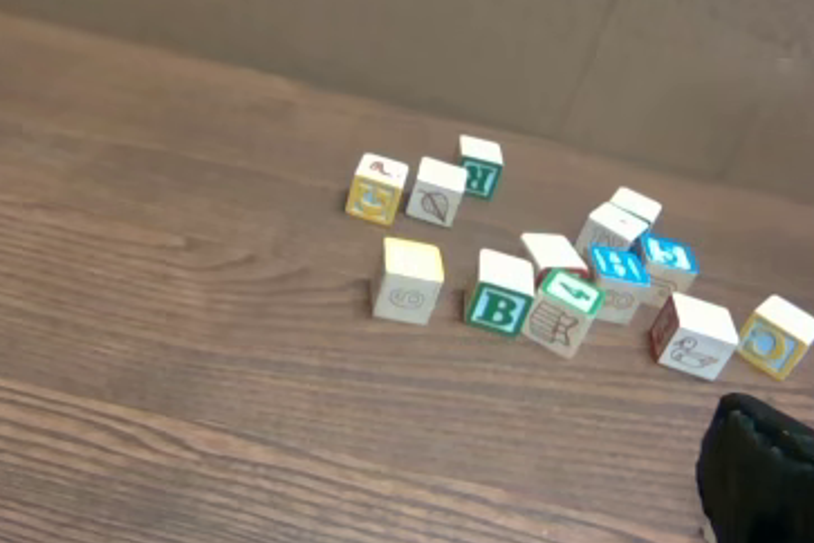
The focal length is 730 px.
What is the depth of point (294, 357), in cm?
34.3
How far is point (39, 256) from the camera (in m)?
0.367
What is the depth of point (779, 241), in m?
0.553
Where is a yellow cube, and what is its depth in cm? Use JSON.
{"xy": [382, 176], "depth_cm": 45.0}
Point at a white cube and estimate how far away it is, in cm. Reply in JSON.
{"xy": [691, 335], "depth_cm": 38.0}
